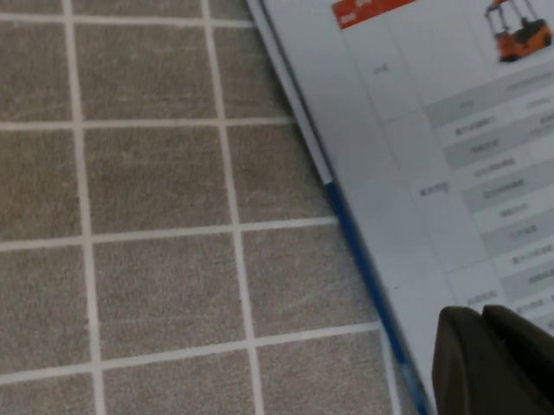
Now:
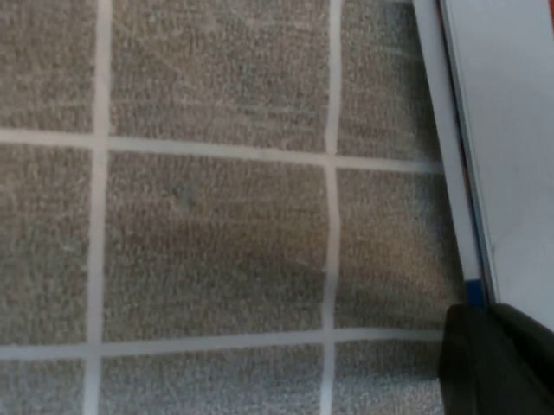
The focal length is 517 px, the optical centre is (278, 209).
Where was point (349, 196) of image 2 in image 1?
[235, 141]
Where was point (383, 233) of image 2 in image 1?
[261, 161]
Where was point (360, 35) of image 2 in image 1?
[227, 49]
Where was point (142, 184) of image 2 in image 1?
[104, 146]
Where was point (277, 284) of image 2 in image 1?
[195, 196]
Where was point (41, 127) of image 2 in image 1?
[43, 121]
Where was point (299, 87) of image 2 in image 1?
[194, 82]
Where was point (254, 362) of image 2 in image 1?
[187, 242]
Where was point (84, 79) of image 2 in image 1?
[65, 93]
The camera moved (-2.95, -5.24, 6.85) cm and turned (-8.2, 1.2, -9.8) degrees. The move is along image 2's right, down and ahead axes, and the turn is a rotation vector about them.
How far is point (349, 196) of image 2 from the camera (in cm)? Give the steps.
Same point in image 1: (235, 141)
Lens distortion: small
With the camera's turn undone = (235, 141) rotated by (8.2, -1.2, 9.8) degrees = (242, 56)
Parallax in y = 56 - 196 = -140 px
Pixels from centre = 56 - 209 = -153 px
Depth = (focal length · move down - pixels from centre · move ahead) / parallax = (517 · (-5.24) - (-153) · 6.85) / (-140) = (-2709.08 - (-1048.05)) / (-140) = -1661.03 / (-140) = 11.9 cm
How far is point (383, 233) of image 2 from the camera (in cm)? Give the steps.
Same point in image 1: (261, 161)
Lens distortion: small
With the camera's turn undone = (261, 161) rotated by (8.2, -1.2, 9.8) degrees = (265, 82)
Parallax in y = 82 - 233 = -151 px
Pixels from centre = 82 - 209 = -127 px
Depth = (focal length · move down - pixels from centre · move ahead) / parallax = (517 · (-5.24) - (-127) · 6.85) / (-151) = (-2709.08 - (-869.95)) / (-151) = -1839.13 / (-151) = 12.2 cm
